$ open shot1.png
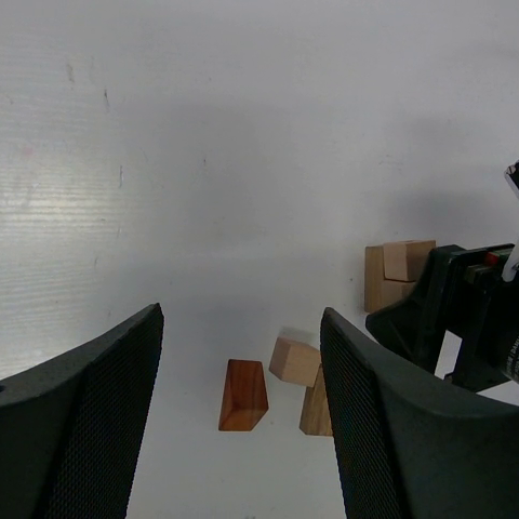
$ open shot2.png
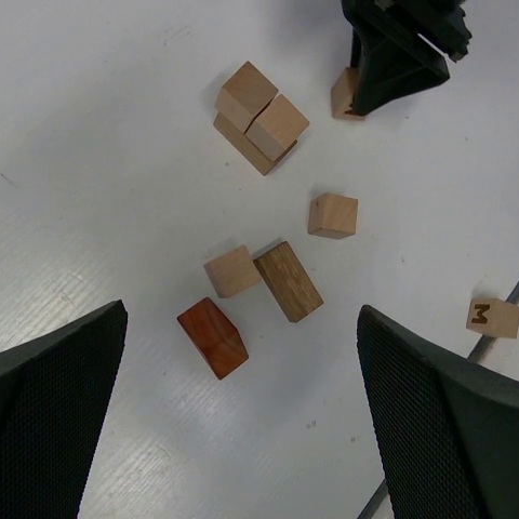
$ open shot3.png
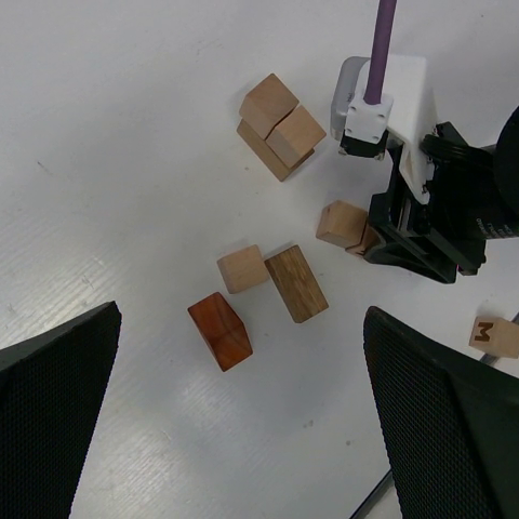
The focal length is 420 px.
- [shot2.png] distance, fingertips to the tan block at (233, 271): 16 cm
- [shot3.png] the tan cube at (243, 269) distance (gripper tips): 18 cm
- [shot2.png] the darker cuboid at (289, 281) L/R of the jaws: Right
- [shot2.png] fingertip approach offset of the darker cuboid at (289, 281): 12 cm
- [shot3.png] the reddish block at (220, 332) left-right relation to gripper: Left
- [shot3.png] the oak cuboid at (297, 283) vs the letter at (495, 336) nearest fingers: The oak cuboid
